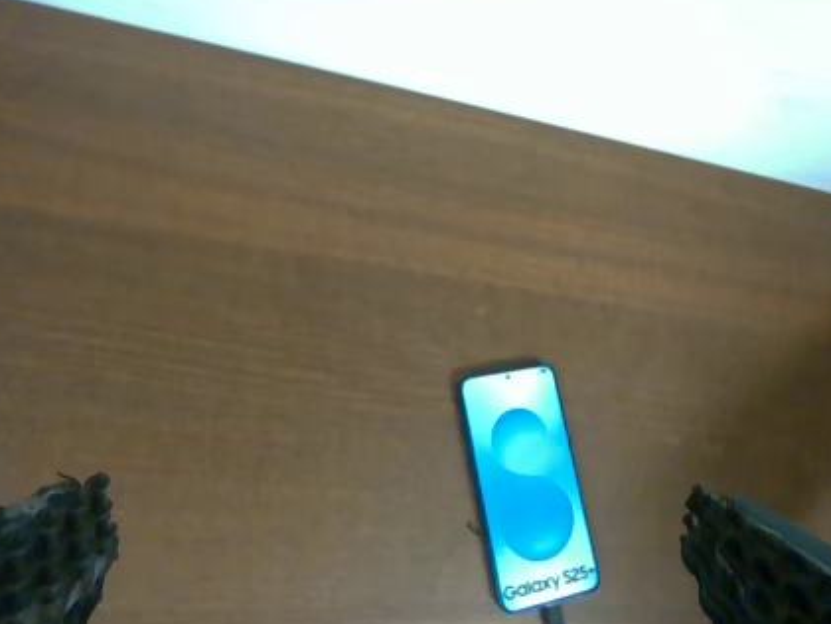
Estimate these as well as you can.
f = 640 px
**Question:** Report the distance the phone at (543, 569) lies ahead of the fingertips along the gripper's heading. Answer in cm. Digits only.
**Answer:** 23.7

**Question:** The phone at (543, 569) — left of the gripper or not? Write 1 for yes and 0 for no.
**Answer:** 0

**Question:** Where is the phone at (543, 569) vertically relative to where my hand is pointing, in the wrist camera image in cm?
**Answer:** down: 28.4

